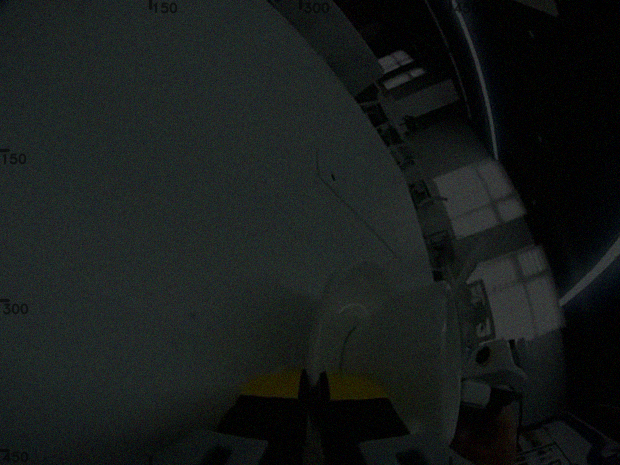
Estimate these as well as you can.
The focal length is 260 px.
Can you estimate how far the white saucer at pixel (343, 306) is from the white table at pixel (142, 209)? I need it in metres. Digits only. 0.123
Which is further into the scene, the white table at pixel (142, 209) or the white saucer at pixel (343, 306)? white saucer
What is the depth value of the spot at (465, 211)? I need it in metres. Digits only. 4.531
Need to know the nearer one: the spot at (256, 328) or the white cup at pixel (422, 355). white cup at pixel (422, 355)
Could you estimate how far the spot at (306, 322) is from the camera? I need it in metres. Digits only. 0.184
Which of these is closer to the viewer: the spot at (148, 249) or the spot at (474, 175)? spot at (148, 249)
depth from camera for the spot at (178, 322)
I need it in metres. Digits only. 0.105
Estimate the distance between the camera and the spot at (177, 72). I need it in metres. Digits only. 0.155
